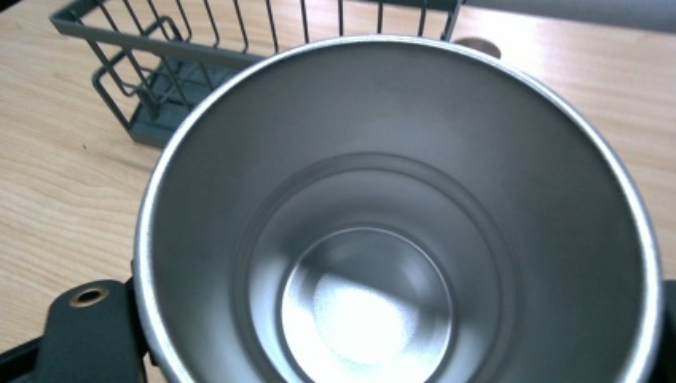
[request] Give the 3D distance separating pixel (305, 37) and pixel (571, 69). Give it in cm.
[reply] 25 cm
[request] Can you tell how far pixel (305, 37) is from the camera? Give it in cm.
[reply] 35 cm
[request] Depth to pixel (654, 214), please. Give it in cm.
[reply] 23 cm
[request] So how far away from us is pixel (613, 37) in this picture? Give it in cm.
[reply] 34 cm
